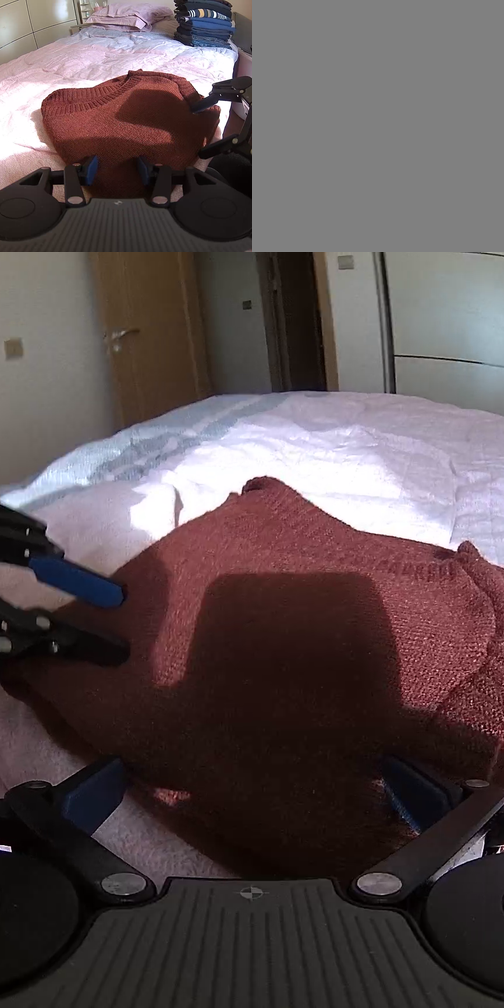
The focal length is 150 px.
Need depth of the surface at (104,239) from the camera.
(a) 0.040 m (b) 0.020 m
a
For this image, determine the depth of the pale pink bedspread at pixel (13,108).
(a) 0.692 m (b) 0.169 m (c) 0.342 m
c
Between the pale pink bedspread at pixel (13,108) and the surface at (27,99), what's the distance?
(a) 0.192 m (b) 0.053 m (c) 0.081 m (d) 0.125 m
b
